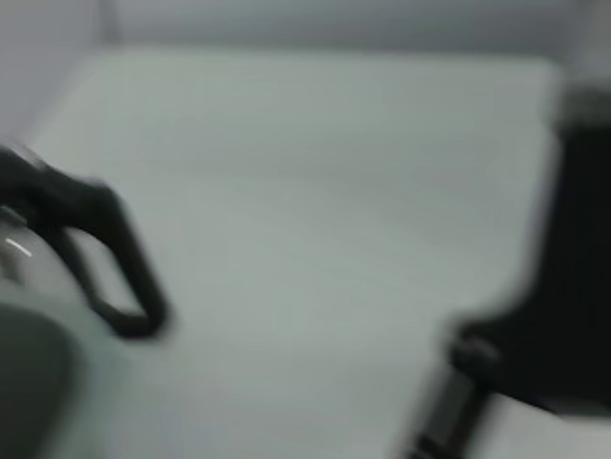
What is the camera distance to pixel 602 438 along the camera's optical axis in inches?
21.01

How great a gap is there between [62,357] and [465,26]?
1.963 ft

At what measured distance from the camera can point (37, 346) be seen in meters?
0.347

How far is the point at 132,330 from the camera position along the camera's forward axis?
0.583 meters

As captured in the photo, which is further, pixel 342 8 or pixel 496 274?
pixel 342 8

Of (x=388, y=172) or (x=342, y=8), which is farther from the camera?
(x=342, y=8)

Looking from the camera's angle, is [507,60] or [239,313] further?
[507,60]

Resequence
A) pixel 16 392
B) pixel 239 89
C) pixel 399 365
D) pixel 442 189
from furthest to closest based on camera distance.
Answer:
1. pixel 239 89
2. pixel 442 189
3. pixel 399 365
4. pixel 16 392

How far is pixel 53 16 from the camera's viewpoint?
0.829 metres

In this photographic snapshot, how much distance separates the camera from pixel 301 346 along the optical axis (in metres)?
0.594

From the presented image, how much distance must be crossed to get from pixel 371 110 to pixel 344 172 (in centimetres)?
7.4

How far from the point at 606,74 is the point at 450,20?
0.493 meters

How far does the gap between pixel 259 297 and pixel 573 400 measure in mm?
286

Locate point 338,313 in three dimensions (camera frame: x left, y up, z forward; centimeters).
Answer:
(-1.7, -4.4, 61.2)

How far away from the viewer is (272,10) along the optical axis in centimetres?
88.4

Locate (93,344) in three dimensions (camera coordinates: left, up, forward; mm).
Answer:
(59, -32, 322)

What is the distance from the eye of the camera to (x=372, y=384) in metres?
0.568

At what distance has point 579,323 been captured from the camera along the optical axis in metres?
0.365

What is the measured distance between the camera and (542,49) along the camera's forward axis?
87.8 centimetres

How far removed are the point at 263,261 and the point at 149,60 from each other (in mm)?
263

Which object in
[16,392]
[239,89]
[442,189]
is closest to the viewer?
[16,392]

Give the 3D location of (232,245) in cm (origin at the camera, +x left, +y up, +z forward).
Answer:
(4.2, -0.9, 66.6)

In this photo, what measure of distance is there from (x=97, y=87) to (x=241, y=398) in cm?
34.2
